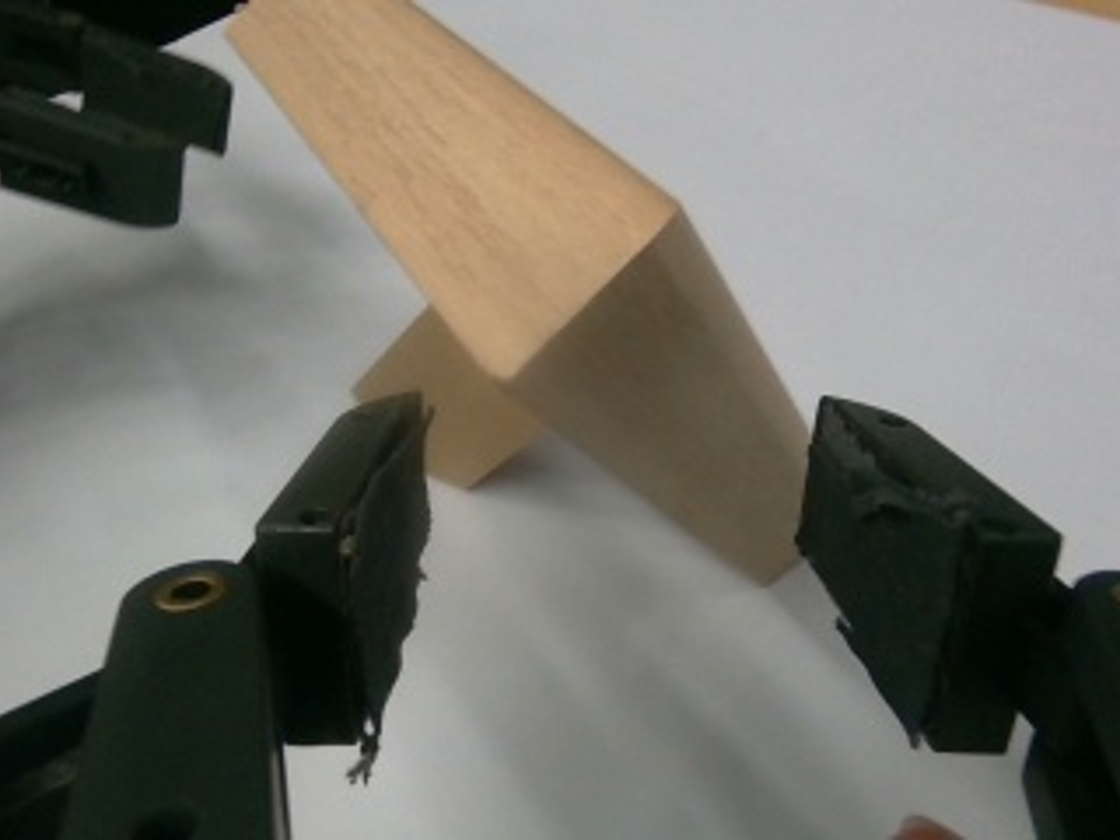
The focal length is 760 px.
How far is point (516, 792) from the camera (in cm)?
16.2
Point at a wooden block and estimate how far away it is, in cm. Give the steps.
Pixel: (551, 253)
Opposite edges: (460, 344), (631, 173)
Size in the image = sqrt((631 - 460)^2 + (344 - 173)^2) = 242 px
Real size: about 2.8 cm
Distance from the camera = focal length * real size / size in the image = 760 * 2.8 / 242 = 8.8 cm
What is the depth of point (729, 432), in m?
0.112
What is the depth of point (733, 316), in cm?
10.2
